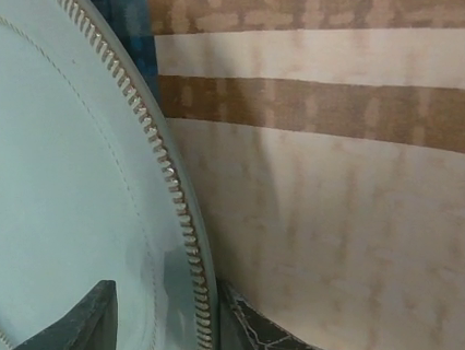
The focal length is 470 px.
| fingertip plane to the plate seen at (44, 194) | 1.8 inches |
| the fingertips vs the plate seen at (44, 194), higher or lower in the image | lower |
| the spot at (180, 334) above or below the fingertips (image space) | below |
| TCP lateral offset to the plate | 1.8 inches left |
